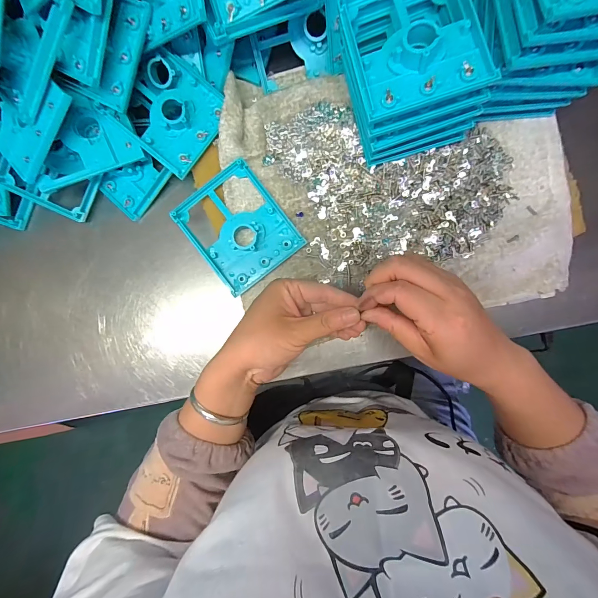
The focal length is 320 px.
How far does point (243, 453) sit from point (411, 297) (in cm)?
21.6

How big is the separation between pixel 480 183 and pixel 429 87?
134 millimetres

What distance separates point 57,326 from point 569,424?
52.4cm

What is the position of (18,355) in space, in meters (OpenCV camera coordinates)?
(-0.336, 0.067, 0.382)

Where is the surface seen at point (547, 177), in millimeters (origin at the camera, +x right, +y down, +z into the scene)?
(262, -128, 336)

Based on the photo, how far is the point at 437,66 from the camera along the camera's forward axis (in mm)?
246

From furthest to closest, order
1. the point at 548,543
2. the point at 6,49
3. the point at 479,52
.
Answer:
1. the point at 6,49
2. the point at 479,52
3. the point at 548,543

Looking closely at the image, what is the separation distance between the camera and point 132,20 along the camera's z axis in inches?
11.63

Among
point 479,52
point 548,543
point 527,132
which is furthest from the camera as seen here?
point 527,132

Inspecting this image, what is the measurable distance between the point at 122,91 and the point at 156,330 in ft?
0.820

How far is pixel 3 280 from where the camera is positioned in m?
0.385

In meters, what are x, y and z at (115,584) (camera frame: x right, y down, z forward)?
(-0.132, 0.205, 0.229)

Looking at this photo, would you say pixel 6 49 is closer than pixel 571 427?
No

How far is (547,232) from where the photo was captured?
0.333m

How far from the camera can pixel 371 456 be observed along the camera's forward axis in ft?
0.780

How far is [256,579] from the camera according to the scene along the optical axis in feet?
0.604

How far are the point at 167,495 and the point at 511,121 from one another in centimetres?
49.6

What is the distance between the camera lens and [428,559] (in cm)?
19.1

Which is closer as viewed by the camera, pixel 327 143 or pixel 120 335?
pixel 327 143

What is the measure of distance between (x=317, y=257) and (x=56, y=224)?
31.6 centimetres

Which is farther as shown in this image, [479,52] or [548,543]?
[479,52]

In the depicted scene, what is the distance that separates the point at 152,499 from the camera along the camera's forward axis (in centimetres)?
27.9

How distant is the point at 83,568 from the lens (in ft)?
0.851
